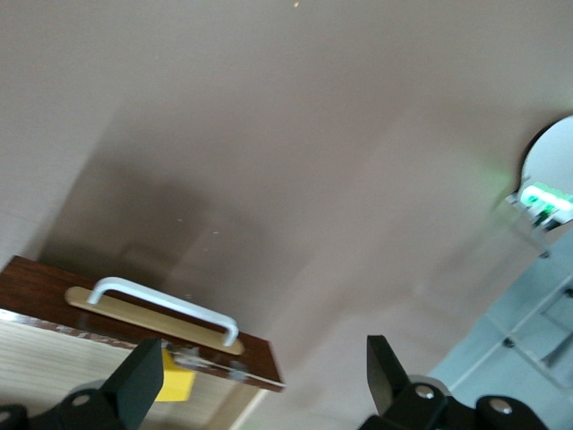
end effector lateral offset to the handle at (166, 307)	Left 132 mm
the handle at (166, 307) camera distance	409 mm
